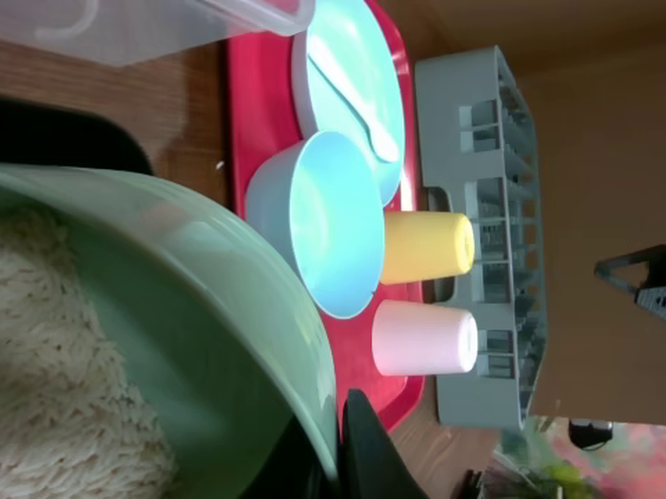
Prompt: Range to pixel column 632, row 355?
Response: Its depth is about 0.886 metres.

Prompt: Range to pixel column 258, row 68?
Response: Its depth is about 0.294 metres.

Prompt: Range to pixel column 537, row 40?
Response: Its depth is about 0.805 metres.

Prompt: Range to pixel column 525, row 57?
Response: Its depth is about 0.853 metres.

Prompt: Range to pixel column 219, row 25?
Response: Its depth is about 0.152 metres.

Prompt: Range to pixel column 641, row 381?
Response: Its depth is about 0.879 metres.

